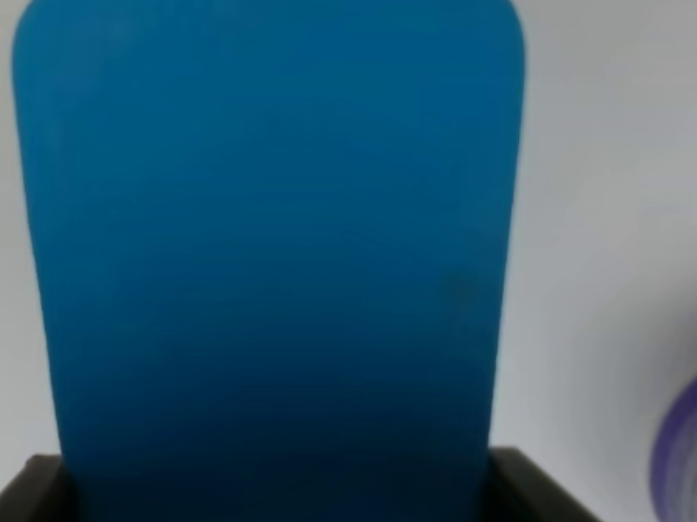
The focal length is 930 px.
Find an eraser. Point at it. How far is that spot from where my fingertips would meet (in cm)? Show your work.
Where the fingertips would meet: at (276, 482), depth: about 12.4 cm
Eraser: at (266, 264), depth: about 11.1 cm
Ahead = object depth - fingertip depth = 11.1 - 12.4 = -1.3 cm
Right of the fingertips: about -0.2 cm
Down from the fingertips: about -2.9 cm
Straight-line distance = sqrt(ahead^2 + right^2 + down^2) = sqrt((-1.3)^2 + (-0.2)^2 + (-2.9)^2) = 3.2 cm
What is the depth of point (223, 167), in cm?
10.7
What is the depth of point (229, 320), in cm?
11.4
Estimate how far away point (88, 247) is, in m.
0.11
